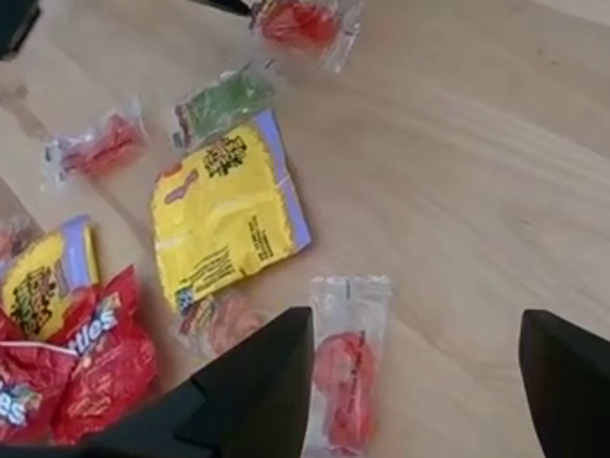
State whether the yellow candy packet @ column 229, row 224 appears to the left or right of the gripper in the photo. left
To get the yellow candy packet @ column 229, row 224 over to the red candy packet @ column 31, row 365, would it have to go right or left in the image? left
Does a 20 centimeters forward stroke of the gripper leave the fingertips short of the yellow candy packet @ column 229, row 224? Write 1 for yes and 0 for no. 0
With the yellow candy packet @ column 229, row 224 as the fixed target, is the red candy packet @ column 31, row 365 moved down or up in the image? up
